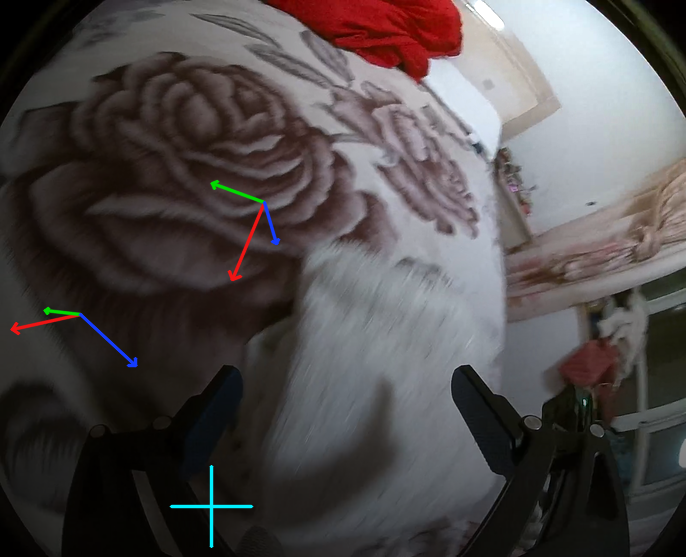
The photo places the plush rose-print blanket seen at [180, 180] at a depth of 20 cm.
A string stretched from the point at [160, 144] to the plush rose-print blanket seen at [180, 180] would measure 6 cm.
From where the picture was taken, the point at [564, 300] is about 105 cm away.
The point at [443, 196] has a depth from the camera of 53 cm.
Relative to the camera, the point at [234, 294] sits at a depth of 22 cm.
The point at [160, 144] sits 18 cm from the camera.
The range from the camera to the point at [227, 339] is 21 cm.
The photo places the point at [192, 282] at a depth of 20 cm.
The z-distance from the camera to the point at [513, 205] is 117 cm.
